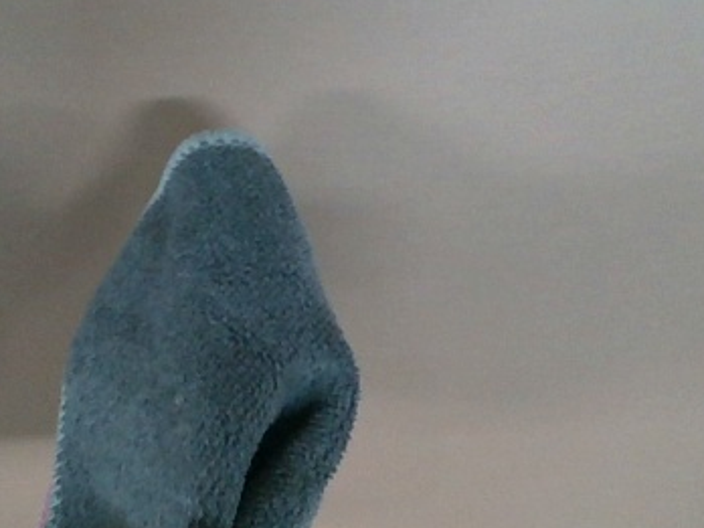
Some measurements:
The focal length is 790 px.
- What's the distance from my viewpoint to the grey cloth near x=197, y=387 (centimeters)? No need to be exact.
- 16cm.
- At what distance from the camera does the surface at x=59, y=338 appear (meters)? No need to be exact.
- 0.26m.
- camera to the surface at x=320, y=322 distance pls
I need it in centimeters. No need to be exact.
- 18cm.
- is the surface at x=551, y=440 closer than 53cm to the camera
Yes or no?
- Yes.
